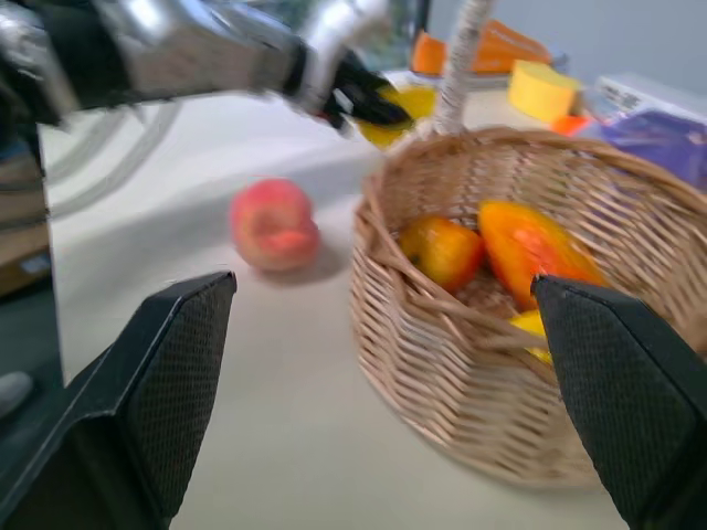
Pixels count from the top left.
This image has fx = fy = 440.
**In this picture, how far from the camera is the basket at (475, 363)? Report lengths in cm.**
17.3

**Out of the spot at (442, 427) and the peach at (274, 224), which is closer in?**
spot at (442, 427)

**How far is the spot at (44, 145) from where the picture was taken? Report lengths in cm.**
45.9

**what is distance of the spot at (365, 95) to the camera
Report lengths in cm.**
36.0

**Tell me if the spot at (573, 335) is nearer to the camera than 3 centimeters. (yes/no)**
no

